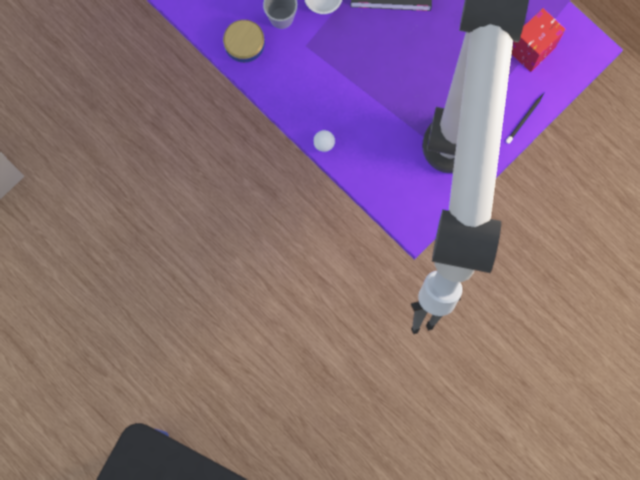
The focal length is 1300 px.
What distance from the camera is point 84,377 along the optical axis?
11.050ft

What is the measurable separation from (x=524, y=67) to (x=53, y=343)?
4.769 ft

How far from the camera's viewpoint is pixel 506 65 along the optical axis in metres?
2.06

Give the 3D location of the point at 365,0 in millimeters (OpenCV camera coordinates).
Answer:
(94, -497, 2698)

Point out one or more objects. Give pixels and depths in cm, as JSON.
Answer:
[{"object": "ball", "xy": [324, 141], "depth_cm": 263.0}, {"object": "pen", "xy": [524, 119], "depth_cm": 267.0}]

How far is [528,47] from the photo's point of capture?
2.60 metres

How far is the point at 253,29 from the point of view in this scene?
2680 mm

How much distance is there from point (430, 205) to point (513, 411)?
908 millimetres

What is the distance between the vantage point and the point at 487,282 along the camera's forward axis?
340.7 centimetres

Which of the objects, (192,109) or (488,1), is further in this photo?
(192,109)

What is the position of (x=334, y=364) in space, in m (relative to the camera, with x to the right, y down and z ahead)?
(0.038, 0.323, 3.370)

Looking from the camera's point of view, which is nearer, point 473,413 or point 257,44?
point 257,44

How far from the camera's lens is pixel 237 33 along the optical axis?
267.9 centimetres

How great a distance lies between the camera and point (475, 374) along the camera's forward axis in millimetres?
3364

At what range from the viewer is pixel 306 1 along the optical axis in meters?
2.70

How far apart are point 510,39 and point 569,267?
1.46 meters

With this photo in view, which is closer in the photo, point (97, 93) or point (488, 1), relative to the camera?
point (488, 1)

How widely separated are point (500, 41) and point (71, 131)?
1729 millimetres
